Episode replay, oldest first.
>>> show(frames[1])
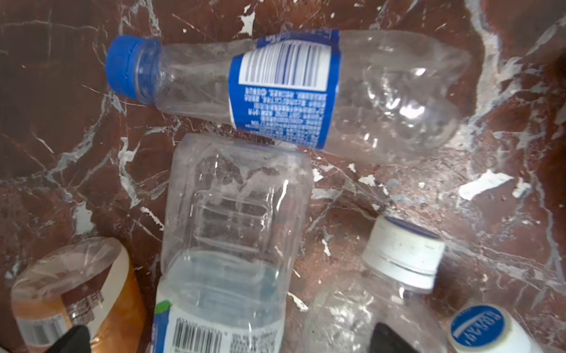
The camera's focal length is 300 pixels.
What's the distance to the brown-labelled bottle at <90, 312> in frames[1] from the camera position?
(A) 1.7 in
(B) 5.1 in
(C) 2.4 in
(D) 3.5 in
(B)
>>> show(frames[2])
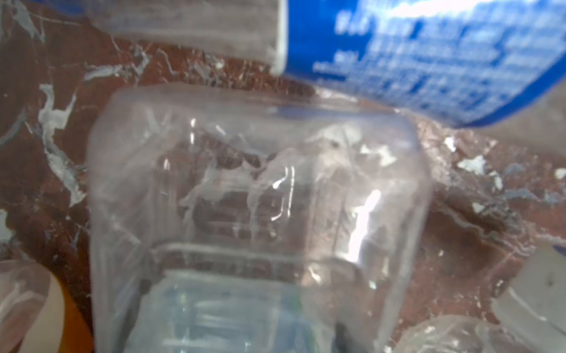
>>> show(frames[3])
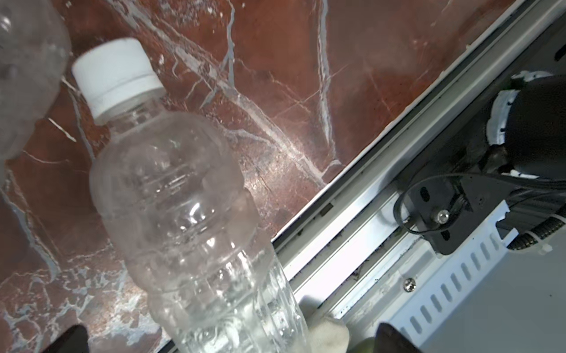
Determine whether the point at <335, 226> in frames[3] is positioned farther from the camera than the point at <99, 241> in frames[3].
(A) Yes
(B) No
(A)
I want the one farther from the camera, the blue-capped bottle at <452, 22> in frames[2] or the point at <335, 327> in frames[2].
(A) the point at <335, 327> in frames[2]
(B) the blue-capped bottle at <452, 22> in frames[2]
(A)
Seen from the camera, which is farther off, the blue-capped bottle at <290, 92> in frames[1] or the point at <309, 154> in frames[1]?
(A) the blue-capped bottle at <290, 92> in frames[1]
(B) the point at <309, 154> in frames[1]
(B)
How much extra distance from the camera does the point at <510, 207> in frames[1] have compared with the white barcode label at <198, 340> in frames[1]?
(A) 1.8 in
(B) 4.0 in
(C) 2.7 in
(C)
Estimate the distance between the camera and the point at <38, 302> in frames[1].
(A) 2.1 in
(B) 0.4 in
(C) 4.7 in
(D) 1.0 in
(C)
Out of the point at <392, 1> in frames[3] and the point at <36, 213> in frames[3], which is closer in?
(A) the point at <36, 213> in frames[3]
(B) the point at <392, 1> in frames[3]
(A)
